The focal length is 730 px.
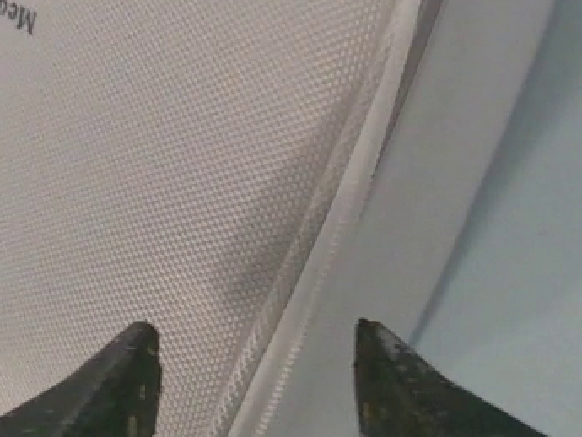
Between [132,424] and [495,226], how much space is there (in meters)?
0.14

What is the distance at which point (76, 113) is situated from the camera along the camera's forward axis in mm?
187

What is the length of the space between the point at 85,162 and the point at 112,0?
4.1 centimetres

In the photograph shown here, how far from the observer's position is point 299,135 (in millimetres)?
155

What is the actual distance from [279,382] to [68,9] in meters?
0.11

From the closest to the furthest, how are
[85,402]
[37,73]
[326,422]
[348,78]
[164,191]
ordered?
[85,402]
[348,78]
[164,191]
[37,73]
[326,422]

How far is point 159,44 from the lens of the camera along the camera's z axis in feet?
0.57

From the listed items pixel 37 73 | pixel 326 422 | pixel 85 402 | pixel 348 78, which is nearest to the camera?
pixel 85 402

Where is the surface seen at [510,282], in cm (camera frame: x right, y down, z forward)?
(6.6, 2.0, 22.3)

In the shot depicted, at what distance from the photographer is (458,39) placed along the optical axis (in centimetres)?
16.5

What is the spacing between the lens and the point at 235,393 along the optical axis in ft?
0.54

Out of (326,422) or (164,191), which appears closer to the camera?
(164,191)

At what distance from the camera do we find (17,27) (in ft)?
0.65

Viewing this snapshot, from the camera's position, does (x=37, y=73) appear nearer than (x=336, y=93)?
No

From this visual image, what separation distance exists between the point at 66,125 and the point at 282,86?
0.07m

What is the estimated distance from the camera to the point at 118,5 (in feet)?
0.59

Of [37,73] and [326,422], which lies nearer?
[37,73]

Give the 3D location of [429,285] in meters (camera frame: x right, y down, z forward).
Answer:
(0.043, 0.021, 0.228)

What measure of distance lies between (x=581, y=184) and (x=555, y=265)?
2.5cm

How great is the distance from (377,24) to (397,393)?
0.08 meters

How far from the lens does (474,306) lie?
228mm

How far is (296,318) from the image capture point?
0.520 feet

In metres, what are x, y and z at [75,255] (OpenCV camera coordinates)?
(-0.056, 0.010, 0.186)
